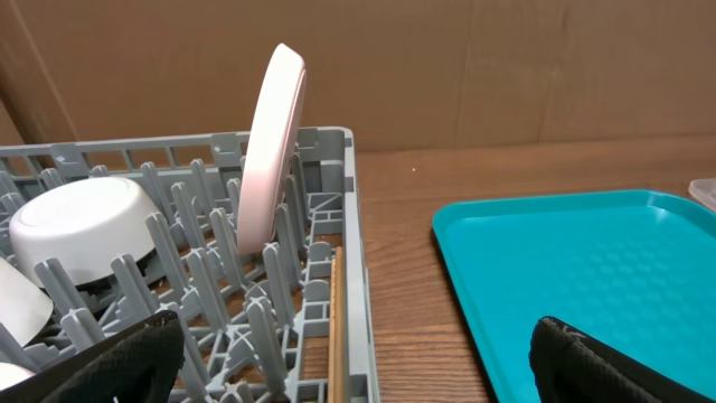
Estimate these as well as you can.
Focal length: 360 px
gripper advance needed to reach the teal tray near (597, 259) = 22 cm
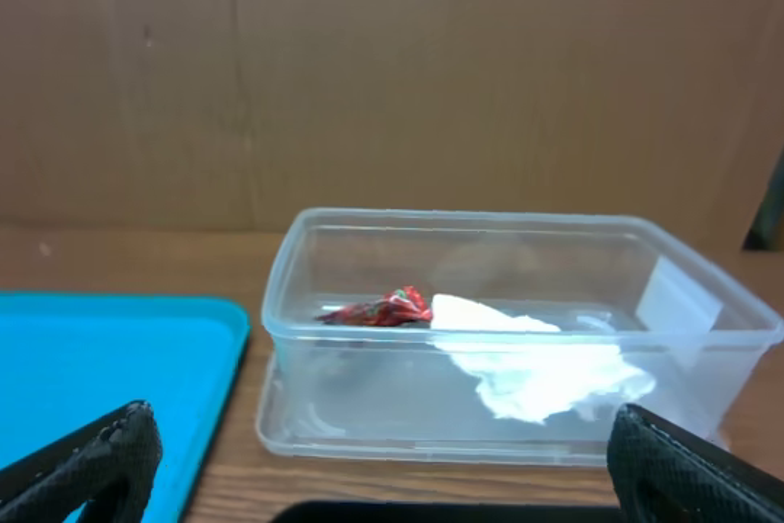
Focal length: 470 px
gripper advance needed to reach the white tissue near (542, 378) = 17 cm
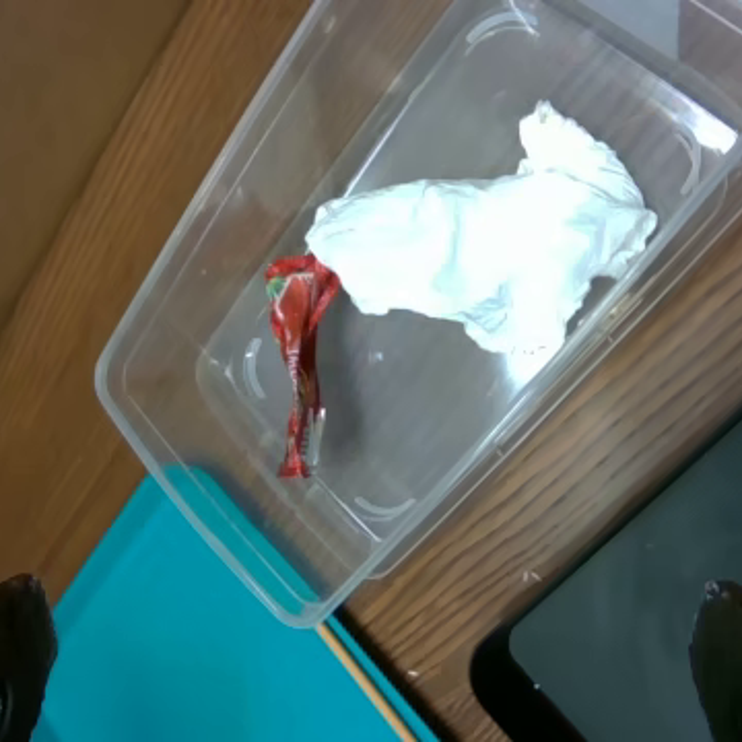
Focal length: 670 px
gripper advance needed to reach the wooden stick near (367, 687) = 22 cm
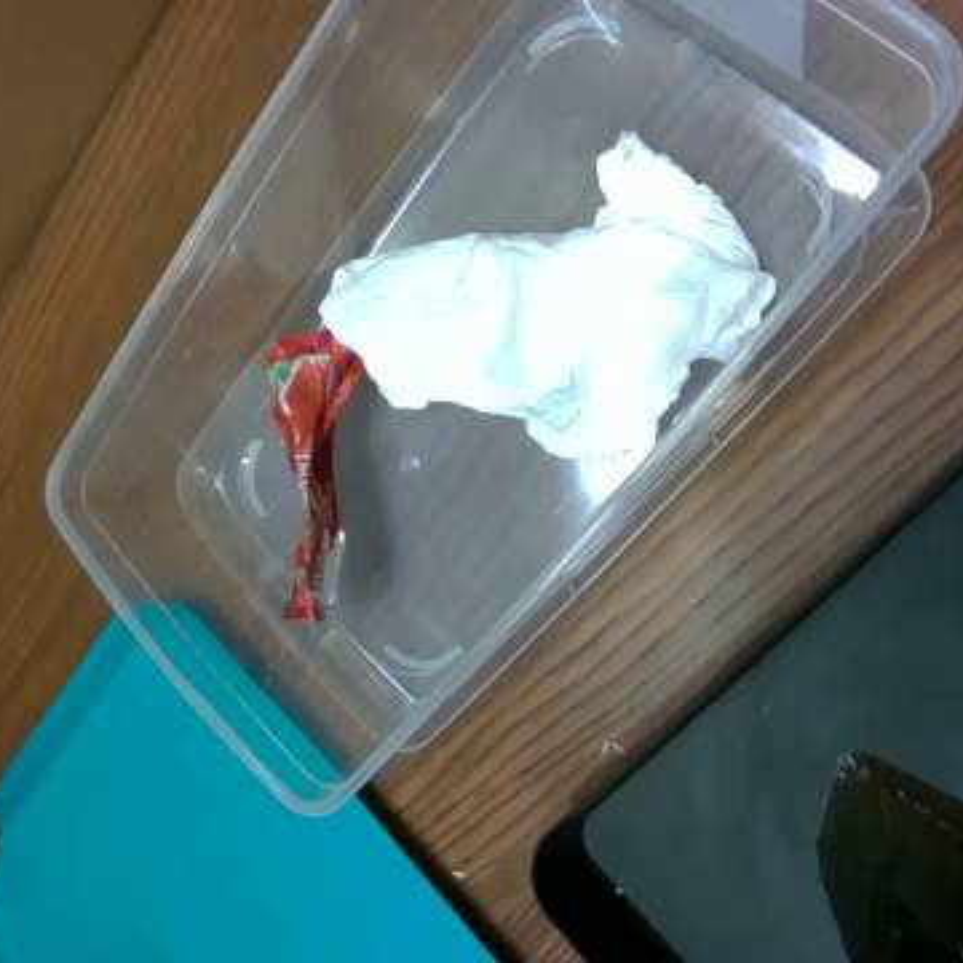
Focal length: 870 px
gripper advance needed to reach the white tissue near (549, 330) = 26 cm
